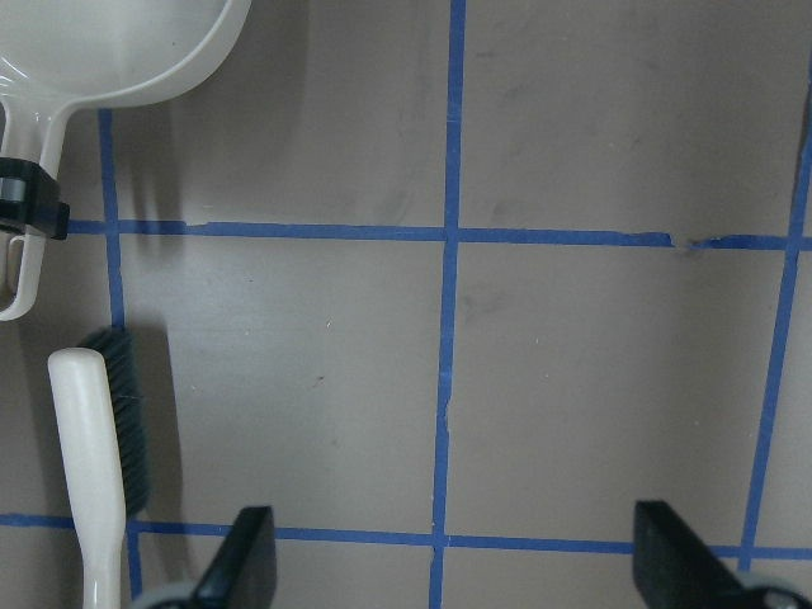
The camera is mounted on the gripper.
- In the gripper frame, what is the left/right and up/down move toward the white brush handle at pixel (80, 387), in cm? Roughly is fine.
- Left: 23 cm / down: 2 cm.
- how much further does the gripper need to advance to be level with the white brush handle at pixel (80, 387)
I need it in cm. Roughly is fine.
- Roughly 23 cm.
